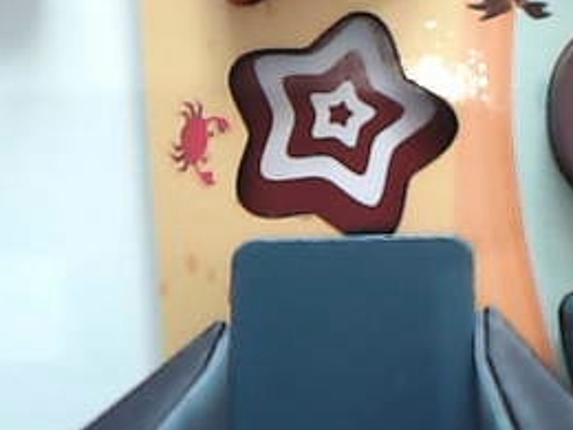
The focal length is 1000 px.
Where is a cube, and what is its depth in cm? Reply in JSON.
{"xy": [355, 362], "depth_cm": 11.4}
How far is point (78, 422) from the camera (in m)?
0.152
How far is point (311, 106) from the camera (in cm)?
15.5
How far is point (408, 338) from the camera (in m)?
0.115
